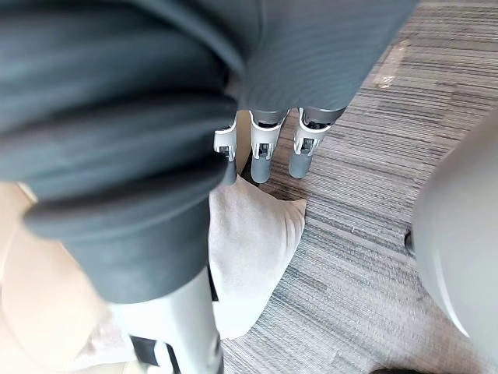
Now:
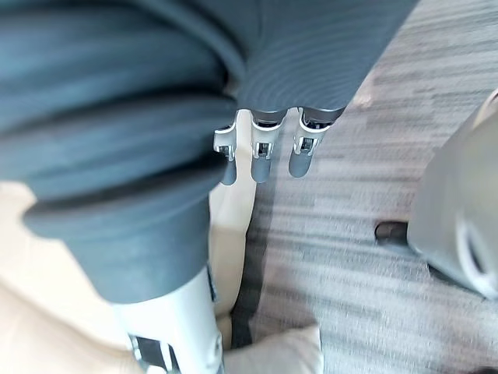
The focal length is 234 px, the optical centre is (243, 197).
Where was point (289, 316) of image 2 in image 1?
hidden
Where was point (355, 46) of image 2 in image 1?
on the gripper
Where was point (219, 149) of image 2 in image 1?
on the gripper
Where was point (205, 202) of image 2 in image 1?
on the gripper
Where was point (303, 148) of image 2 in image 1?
on the gripper
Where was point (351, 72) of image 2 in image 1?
on the gripper
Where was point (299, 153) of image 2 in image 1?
on the gripper
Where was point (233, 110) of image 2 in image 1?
on the gripper
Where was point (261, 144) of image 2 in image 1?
on the gripper
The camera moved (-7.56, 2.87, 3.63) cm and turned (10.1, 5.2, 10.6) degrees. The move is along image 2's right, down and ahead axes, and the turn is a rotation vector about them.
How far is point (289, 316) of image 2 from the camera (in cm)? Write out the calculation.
Match in image 1: hidden, so can't triangulate
Depth by eye ≈ 60.9 cm
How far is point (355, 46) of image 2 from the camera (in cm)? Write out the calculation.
Match in image 1: it moves with the camera, so can't triangulate
Depth by eye ≈ 6.1 cm
